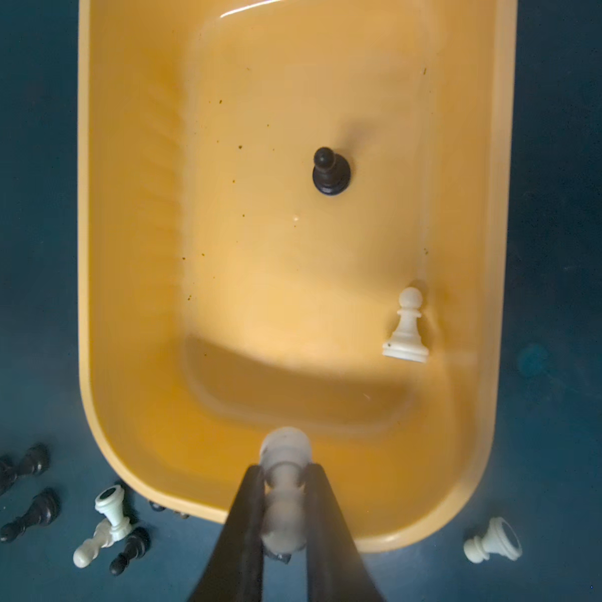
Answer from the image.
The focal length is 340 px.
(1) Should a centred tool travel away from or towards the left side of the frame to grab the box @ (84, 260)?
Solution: Towards
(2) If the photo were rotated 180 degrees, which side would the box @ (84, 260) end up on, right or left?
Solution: Right
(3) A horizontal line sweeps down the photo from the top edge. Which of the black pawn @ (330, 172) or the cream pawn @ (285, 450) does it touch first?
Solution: The black pawn
